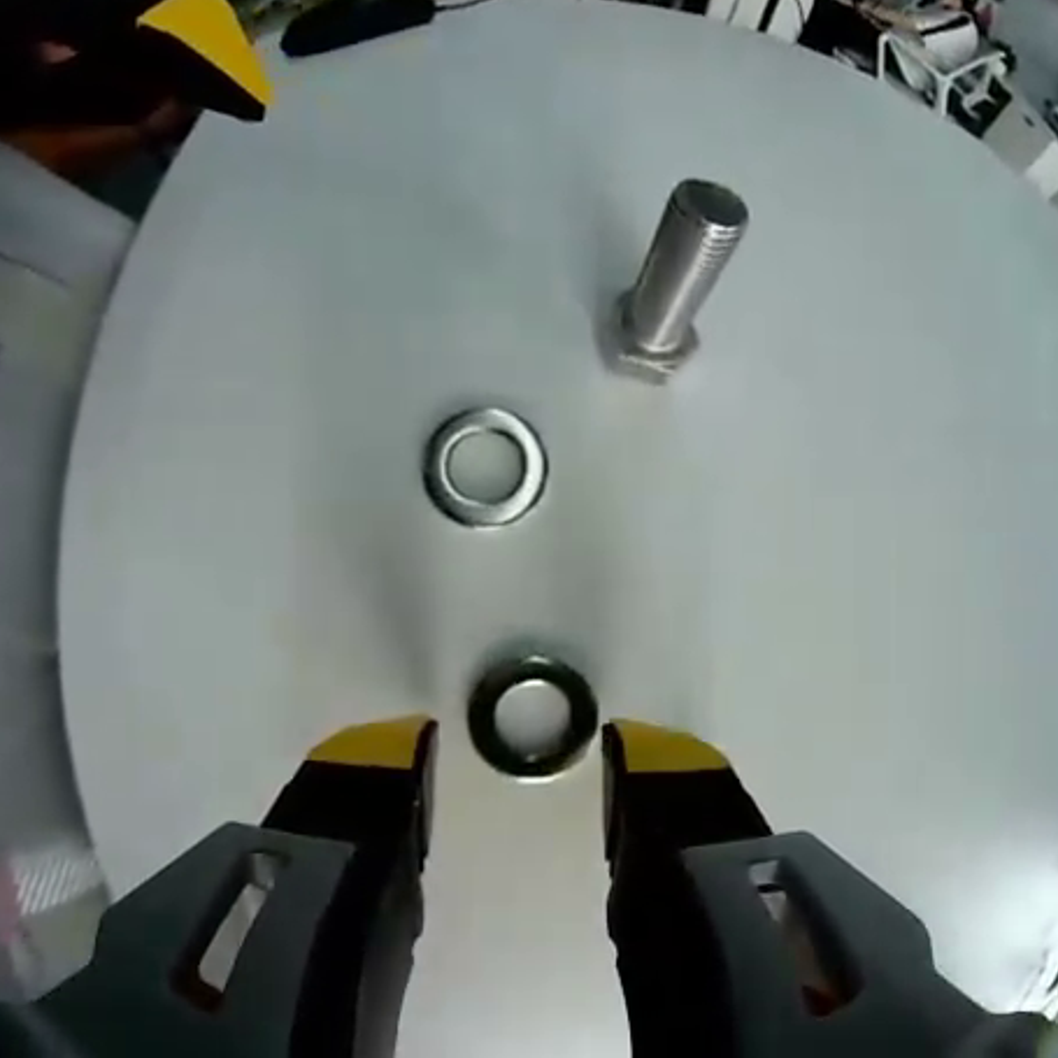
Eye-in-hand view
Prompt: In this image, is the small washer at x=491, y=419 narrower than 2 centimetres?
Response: no

